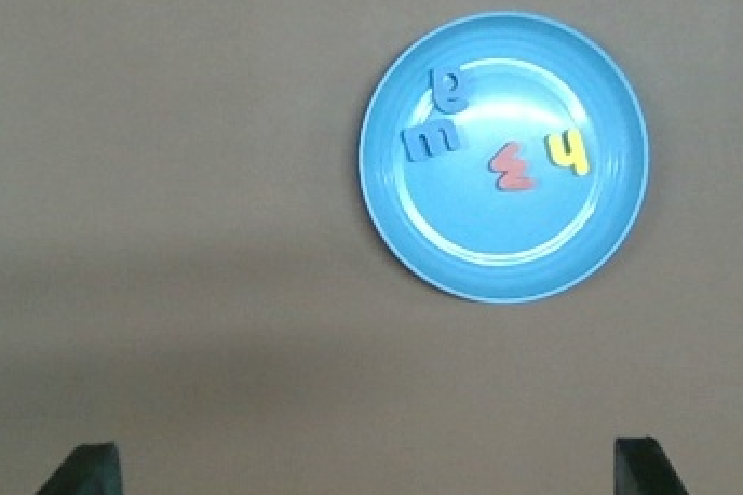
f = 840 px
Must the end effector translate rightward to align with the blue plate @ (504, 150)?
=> yes
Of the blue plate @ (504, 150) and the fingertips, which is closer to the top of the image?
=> the blue plate @ (504, 150)
